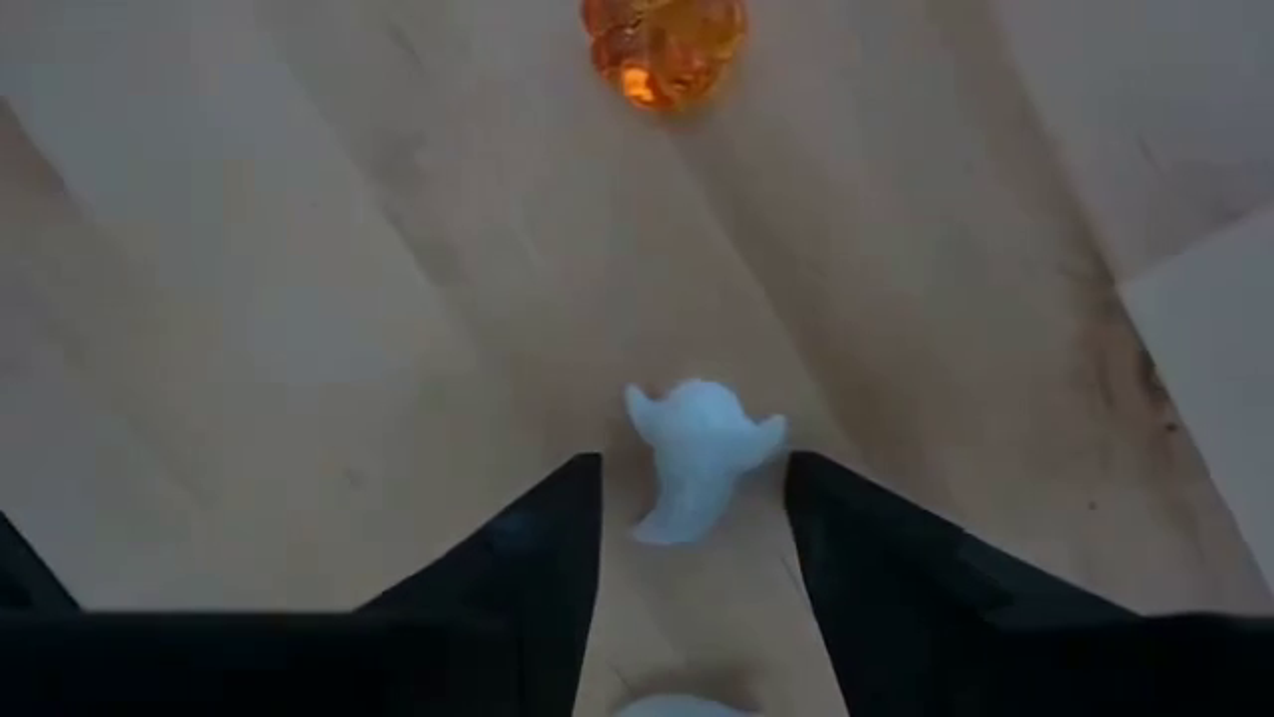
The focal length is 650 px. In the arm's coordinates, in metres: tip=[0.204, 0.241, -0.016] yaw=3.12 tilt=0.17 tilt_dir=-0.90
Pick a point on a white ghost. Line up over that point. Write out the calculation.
White ghost: pixel (697, 459)
Spot straight below the gripper: (703, 473)
Error right in the image ≈ -0.001 m
Error up in the image ≈ 0.005 m
Image right, in the arm's axes = (cos(yaw), sin(yaw)) = (cos(3.12), sin(3.12)) = (-1.000, 0.022)
Image up, in the arm's axes = (-sin(yaw), cos(yaw)) = (-0.022, -1.000)
Move = error right × image right + error up × image up = -0.001 × (-1.000, 0.022) + 0.005 × (-0.022, -1.000) = (0.001, -0.005) m
New position = tip + move = (0.204, 0.241) + (0.001, -0.005) = (0.205, 0.236) m
Length of the move = √(0.001² + (-0.005)²) = 0.005 m
Already lined up (within 0.02 m)? 0.005 < 0.02, so yes
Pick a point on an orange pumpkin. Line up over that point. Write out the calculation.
Orange pumpkin: pixel (665, 46)
Spot straight below the gripper: (703, 473)
Error right in the image ≈ -0.007 m
Error up in the image ≈ 0.065 m
Image right, in the arm's axes = (cos(yaw), sin(yaw)) = (cos(3.12), sin(3.12)) = (-1.000, 0.022)
Image up, in the arm's axes = (-sin(yaw), cos(yaw)) = (-0.022, -1.000)
Move = error right × image right + error up × image up = -0.007 × (-1.000, 0.022) + 0.065 × (-0.022, -1.000) = (0.006, -0.065) m
New position = tip + move = (0.204, 0.241) + (0.006, -0.065) = (0.210, 0.176) m
Length of the move = √(0.006² + (-0.065)²) = 0.065 m
Already lined up (within 0.02 m)? 0.065 ≥ 0.02, so no
